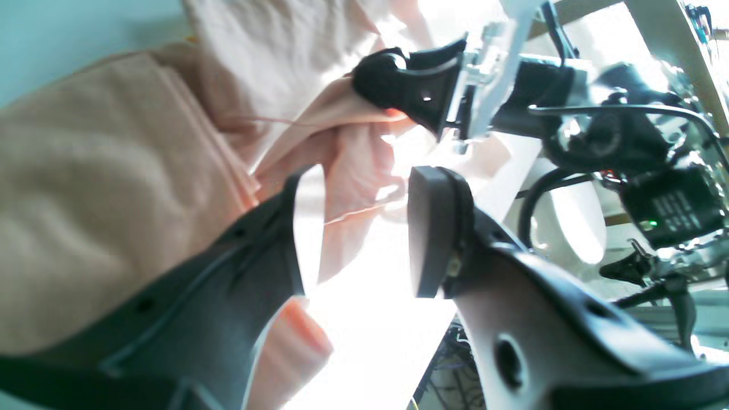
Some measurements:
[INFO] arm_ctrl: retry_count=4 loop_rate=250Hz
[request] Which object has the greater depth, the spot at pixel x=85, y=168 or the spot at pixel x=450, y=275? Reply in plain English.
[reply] I'd go with the spot at pixel x=85, y=168.
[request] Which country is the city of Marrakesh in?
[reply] Marrakesh is in Morocco.
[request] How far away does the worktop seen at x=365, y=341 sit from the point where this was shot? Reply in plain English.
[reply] Estimated at 21.8 centimetres.
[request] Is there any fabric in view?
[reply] Yes, there's a pale pinkish cloth in view.
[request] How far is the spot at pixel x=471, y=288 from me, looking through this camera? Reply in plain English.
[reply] Maybe 8.7 centimetres.
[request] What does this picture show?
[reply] A gripper's-eye view of a crumpled peach-coloured cloth on a bright surface, with a second black robot arm reaching towards it.
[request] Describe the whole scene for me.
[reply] A wrist-view shot shows two dark gripper fingers in the foreground, over a pale peach cloth on a light surface. Another black robot arm with cables reaches in from the upper right. The lighting is very bright, with parts of the cloth and surface washed out.
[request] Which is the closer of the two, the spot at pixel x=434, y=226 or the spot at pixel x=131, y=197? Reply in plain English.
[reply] The spot at pixel x=434, y=226 sits closer.
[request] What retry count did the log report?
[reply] 4 retries
